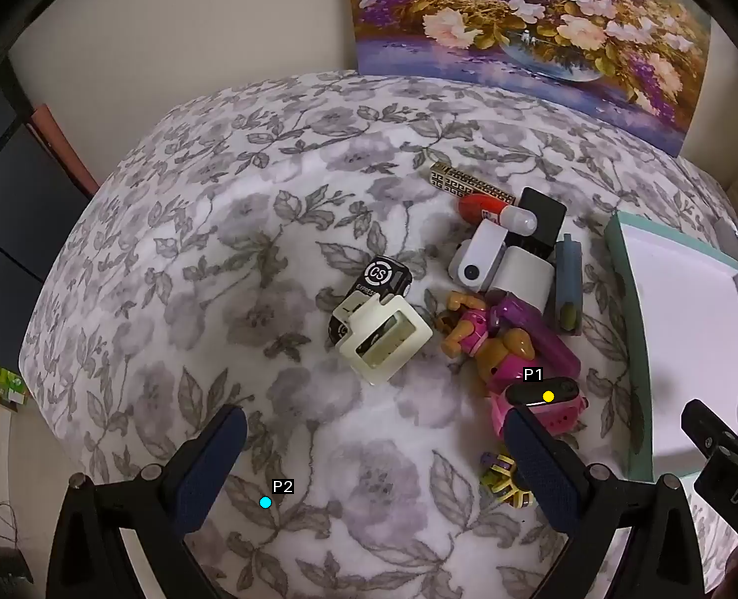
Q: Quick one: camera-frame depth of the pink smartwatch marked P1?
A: Close to 13.6 cm.
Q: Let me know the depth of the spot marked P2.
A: I'd estimate 16.5 cm.
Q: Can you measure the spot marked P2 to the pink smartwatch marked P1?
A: Best guess: 19.1 cm.
